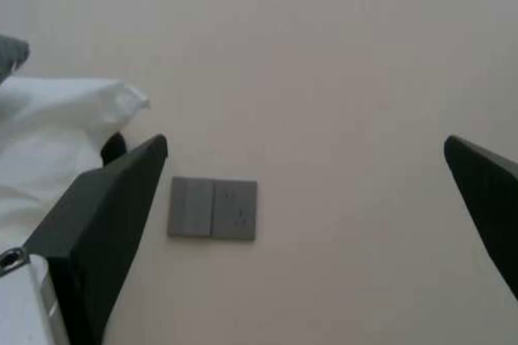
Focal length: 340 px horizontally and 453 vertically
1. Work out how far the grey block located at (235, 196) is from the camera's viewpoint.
65.5 cm
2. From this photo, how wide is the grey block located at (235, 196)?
8.3 cm
